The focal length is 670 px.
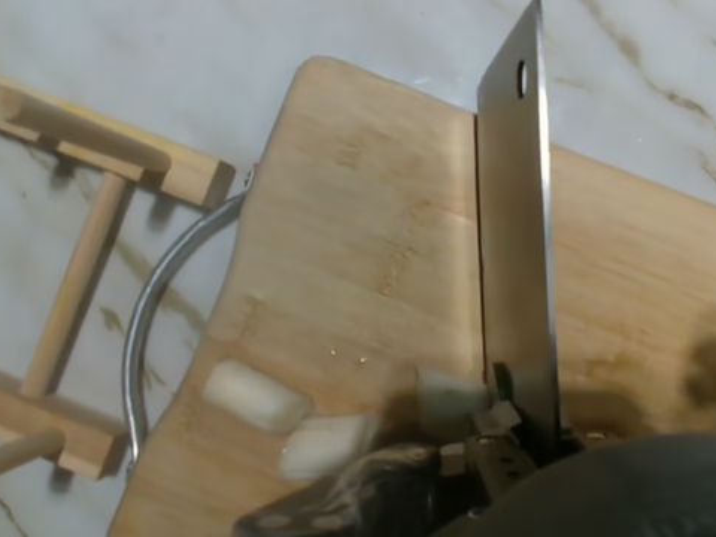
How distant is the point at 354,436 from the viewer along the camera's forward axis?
0.245 m

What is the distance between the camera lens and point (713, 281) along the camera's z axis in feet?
0.803

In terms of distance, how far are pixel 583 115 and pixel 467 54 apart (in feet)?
0.176

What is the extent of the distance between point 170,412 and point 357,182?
4.47 inches

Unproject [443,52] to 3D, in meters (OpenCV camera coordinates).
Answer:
(0.035, -0.088, 0.276)

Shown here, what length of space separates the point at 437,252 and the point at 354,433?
7.4 cm

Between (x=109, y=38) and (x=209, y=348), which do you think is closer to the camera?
(x=209, y=348)

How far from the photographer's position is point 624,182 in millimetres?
248

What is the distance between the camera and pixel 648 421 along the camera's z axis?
247 millimetres

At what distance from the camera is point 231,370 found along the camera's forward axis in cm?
24.7

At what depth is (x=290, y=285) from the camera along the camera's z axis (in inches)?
10.27

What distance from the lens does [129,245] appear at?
0.284m

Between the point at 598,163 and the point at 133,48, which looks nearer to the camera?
the point at 598,163

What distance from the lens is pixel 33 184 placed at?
11.39 inches

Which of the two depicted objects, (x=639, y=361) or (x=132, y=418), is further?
(x=132, y=418)

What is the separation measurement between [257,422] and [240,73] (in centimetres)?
14.1

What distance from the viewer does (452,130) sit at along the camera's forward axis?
0.255m

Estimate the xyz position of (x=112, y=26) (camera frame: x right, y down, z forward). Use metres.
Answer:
(-0.101, -0.100, 0.288)

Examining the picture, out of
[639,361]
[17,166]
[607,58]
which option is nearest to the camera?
[639,361]

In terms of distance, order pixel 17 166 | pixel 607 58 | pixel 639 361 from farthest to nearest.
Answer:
pixel 17 166, pixel 607 58, pixel 639 361

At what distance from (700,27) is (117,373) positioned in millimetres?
275

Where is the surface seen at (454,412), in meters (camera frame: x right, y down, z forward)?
(0.036, 0.055, 0.254)

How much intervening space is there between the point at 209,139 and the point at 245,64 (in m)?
0.034
